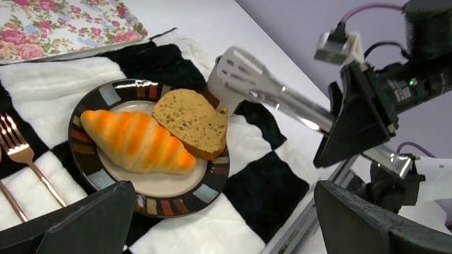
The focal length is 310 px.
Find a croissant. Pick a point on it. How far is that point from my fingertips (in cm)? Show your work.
Where the fingertips would meet: pixel (223, 186), depth ≈ 14.9 cm
Croissant: pixel (140, 146), depth ≈ 37.3 cm
Ahead = object depth - fingertip depth = 37.3 - 14.9 = 22.4 cm
Right of the fingertips ≈ -10.8 cm
Down from the fingertips ≈ -2.4 cm
Total distance = √(ahead² + right² + down²) = √(22.4² + (-10.8)² + (-2.4)²) = 25.0 cm
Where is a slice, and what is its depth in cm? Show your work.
Position in the image: (182, 110)
Opposite edges: (157, 103), (225, 140)
Size in pixels = √((225 - 157)² + (140 - 103)²) = 77 px
Physical size ≈ 11.3 cm
Distance = focal length × physical size / size in pixels = 310 × 11.3 / 77 = 45.5 cm
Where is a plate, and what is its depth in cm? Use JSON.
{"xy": [165, 195], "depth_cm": 40.2}
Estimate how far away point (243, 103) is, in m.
0.581
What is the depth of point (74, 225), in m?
0.093
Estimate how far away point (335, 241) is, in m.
0.120
